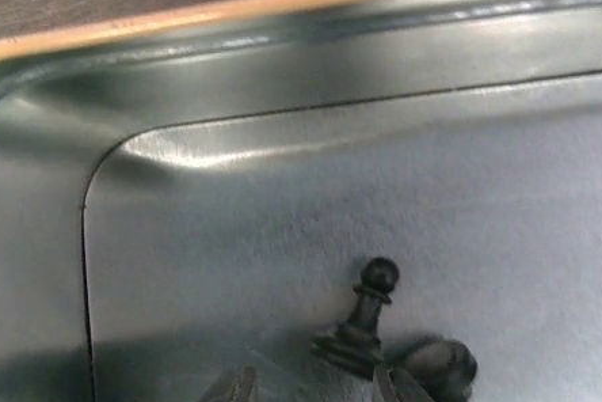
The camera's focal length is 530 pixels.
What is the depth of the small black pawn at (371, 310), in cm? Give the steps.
Physical size ≈ 2.4 cm
Opposite edges: (337, 366), (398, 268)
Size in pixels = √((398 − 337)² + (366 − 268)²) = 115 px
Depth = focal length × physical size / size in pixels = 530 × 2.4 / 115 = 11.1 cm
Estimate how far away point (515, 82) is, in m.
0.112
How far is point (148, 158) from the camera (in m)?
0.120
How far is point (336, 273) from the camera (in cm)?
11.5
